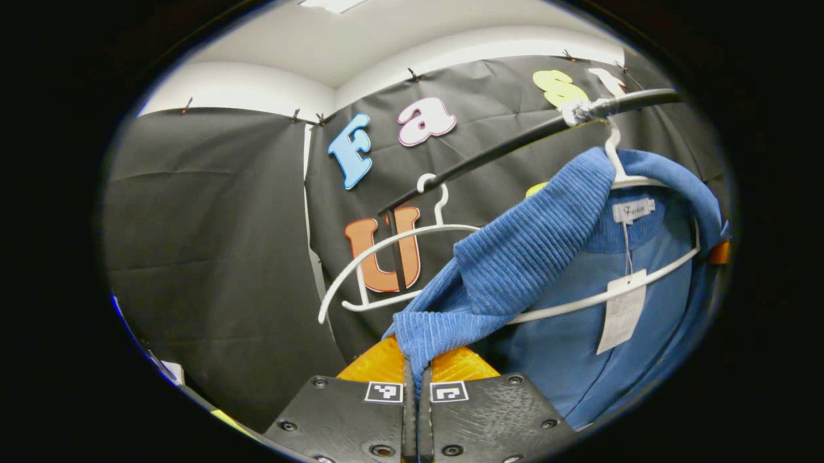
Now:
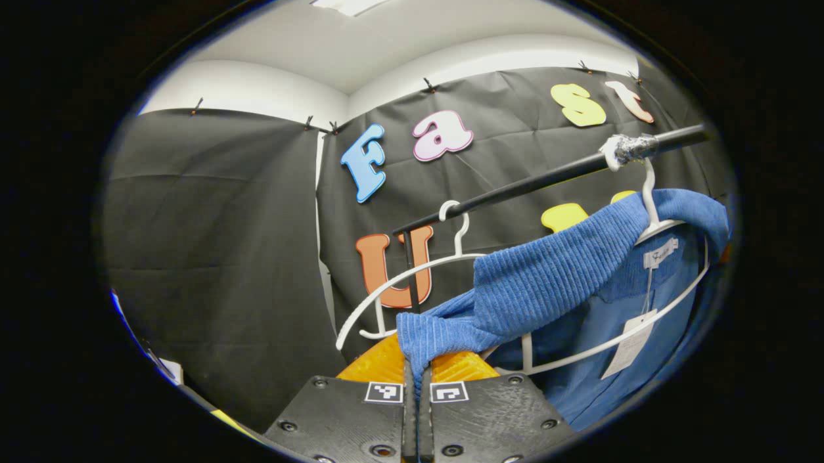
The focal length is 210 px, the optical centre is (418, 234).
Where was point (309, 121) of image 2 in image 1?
[296, 114]
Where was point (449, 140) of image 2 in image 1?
[433, 125]
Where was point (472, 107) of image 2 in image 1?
[456, 93]
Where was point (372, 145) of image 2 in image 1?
[358, 133]
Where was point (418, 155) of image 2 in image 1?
[403, 141]
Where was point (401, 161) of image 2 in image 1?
[386, 147]
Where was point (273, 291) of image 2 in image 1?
[266, 281]
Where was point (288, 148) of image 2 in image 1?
[276, 141]
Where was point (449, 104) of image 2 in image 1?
[433, 91]
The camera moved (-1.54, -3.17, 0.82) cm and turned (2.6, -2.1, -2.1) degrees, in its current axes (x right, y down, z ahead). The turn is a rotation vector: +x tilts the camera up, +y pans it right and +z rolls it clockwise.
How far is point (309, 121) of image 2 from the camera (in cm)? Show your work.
Match in image 1: (296, 114)
Lens distortion: too large to triangulate
Depth ≈ 79.6 cm
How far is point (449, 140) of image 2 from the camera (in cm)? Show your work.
Match in image 1: (433, 125)
Lens distortion: too large to triangulate
Depth ≈ 61.6 cm
